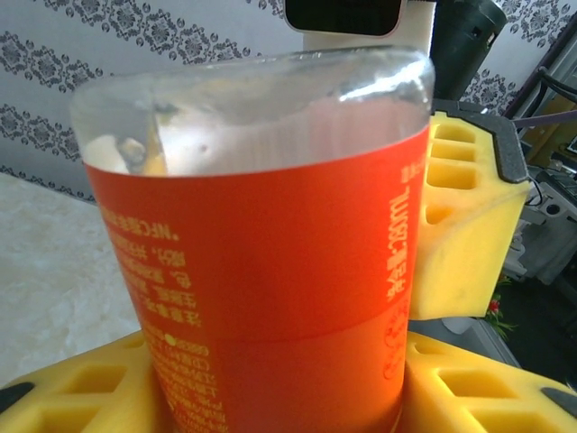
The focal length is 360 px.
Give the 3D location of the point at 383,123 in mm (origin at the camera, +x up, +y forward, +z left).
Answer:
(12, 43, -12)

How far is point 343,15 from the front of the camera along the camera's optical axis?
0.124 metres

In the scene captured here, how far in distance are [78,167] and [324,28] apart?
743mm

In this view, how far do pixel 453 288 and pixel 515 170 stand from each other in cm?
3.3

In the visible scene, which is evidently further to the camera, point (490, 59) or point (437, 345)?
point (490, 59)

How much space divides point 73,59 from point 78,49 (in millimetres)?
22

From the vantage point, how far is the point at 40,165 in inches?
28.59

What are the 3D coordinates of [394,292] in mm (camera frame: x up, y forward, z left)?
(-12, 58, -18)

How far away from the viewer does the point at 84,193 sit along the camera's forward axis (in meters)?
0.758

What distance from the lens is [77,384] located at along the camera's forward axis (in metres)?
0.070

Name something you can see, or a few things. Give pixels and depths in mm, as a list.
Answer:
- orange bottle (270, 271): 45 mm

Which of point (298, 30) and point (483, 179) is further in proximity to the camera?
point (298, 30)

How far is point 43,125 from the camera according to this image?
68.6cm

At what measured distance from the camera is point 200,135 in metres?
0.040

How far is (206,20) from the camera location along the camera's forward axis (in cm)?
59.7

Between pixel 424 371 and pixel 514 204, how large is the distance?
0.041m

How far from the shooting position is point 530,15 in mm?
598

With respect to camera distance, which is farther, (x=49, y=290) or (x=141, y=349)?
(x=49, y=290)
